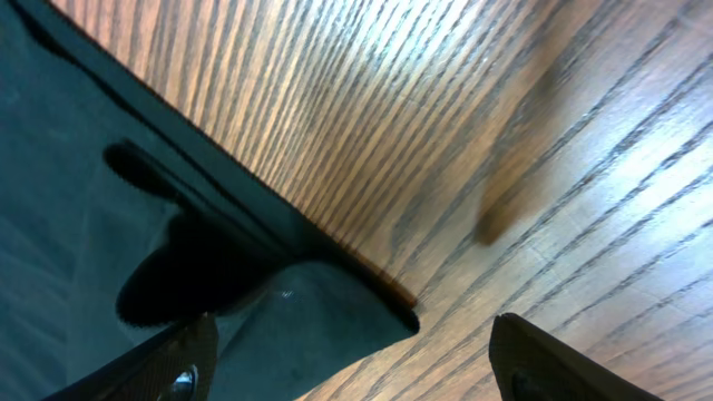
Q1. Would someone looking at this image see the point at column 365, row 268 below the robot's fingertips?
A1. no

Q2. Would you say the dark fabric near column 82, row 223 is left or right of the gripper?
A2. left

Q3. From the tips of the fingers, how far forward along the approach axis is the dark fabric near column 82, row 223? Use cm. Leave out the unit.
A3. 7.1

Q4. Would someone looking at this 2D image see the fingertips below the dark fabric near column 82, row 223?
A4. yes

